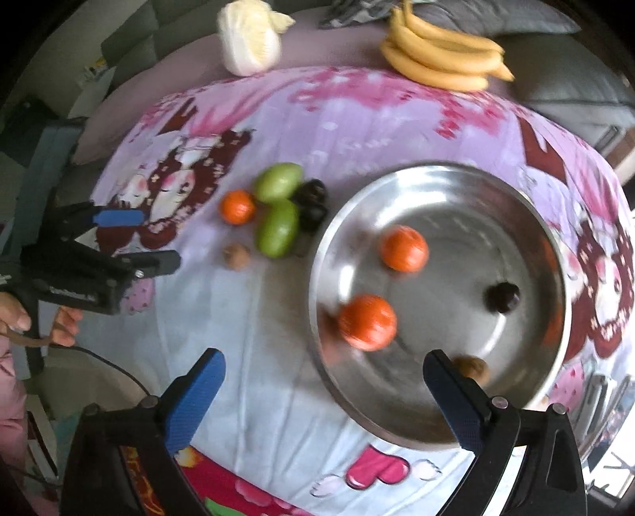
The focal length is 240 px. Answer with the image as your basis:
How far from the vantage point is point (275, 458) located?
0.175 meters

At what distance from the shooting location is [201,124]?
306 mm

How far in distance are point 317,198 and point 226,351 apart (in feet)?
0.542

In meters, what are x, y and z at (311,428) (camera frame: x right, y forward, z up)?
(-0.008, 0.177, -0.126)

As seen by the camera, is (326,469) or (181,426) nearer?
(181,426)

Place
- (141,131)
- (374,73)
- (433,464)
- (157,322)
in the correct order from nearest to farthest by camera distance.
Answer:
(433,464), (157,322), (374,73), (141,131)

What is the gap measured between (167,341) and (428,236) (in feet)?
0.942

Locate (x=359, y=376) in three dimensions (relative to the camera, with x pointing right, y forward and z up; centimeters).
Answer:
(2.9, 17.8, -7.6)

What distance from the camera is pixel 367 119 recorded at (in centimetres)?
24.2

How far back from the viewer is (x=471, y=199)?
0.616 ft

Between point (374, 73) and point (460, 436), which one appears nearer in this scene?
point (460, 436)

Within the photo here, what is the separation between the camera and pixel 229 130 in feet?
0.937

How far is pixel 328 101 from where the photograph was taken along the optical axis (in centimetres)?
26.0

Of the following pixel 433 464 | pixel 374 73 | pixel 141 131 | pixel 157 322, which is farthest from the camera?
pixel 141 131

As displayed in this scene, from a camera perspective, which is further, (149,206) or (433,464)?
(149,206)

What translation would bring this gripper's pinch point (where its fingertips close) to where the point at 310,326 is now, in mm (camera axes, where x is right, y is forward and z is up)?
(-9, 42, 2)

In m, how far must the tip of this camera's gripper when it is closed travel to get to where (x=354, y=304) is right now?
0.049

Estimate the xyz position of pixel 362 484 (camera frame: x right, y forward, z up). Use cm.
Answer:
(3.5, 15.4, -18.1)

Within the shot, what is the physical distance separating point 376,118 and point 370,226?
0.499ft

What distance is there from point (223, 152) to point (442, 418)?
38.1 centimetres

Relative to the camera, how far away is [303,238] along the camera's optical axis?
0.723 ft

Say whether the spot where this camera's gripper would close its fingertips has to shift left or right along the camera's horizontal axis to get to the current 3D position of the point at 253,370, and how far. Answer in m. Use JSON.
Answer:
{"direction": "left", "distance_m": 0.062}

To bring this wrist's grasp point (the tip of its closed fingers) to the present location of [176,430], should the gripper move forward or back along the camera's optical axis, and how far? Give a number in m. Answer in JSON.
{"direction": "back", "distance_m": 0.071}

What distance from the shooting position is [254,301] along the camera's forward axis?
0.216 m

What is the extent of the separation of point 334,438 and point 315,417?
25mm

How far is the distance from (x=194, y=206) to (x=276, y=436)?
27.1 cm

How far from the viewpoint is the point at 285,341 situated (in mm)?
201
